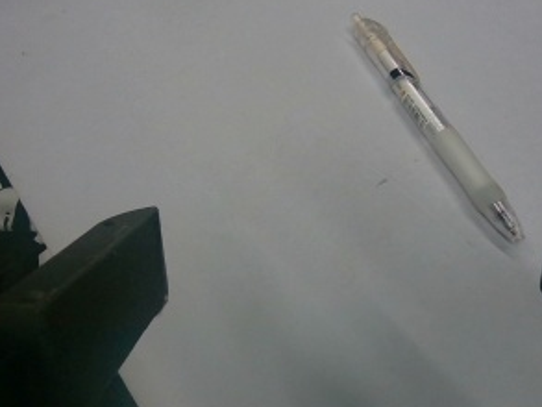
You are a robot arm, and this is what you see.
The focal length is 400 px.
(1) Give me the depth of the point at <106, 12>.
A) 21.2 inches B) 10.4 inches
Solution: B)
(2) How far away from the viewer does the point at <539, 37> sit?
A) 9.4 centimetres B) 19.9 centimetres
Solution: B)
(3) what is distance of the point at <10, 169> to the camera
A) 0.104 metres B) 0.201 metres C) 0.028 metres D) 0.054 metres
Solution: B)
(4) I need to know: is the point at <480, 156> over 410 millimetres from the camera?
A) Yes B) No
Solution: B)
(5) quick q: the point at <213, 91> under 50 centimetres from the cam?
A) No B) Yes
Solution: B)
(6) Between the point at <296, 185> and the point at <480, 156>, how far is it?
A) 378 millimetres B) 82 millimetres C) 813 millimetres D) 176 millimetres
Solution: B)
